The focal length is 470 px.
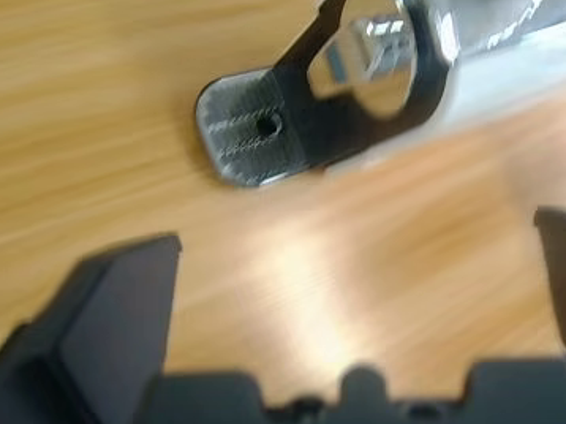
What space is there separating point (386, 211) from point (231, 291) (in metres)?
0.170

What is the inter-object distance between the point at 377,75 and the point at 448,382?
0.355 metres

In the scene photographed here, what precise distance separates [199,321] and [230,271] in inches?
1.84

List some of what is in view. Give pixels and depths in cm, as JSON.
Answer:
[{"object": "grained wooden table", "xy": [35, 46], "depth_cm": 35.7}]

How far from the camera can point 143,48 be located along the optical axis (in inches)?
15.06

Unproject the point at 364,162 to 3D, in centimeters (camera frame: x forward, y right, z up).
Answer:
(35.9, 6.2, 3.8)

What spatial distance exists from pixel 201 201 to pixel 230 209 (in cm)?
2.3

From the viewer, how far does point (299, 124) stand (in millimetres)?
388

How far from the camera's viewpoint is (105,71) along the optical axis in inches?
14.61

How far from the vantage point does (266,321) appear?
0.398 m

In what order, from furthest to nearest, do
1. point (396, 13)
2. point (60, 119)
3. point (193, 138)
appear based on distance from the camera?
point (193, 138), point (60, 119), point (396, 13)

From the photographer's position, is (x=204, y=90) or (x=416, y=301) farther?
(x=416, y=301)

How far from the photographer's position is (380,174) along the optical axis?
17.84 inches

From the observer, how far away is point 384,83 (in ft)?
0.835

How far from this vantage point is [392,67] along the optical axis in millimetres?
245

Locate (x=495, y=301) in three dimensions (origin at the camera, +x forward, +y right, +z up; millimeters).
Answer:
(499, 240, -100)

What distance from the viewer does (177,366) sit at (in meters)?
0.369

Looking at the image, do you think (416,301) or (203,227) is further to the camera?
(416,301)
